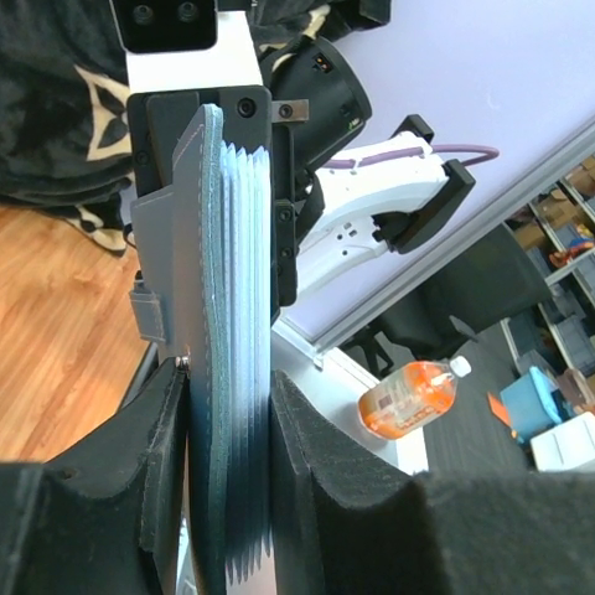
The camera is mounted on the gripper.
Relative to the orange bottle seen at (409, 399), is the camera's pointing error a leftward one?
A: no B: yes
B
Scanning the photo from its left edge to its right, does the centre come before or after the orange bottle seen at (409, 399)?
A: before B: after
A
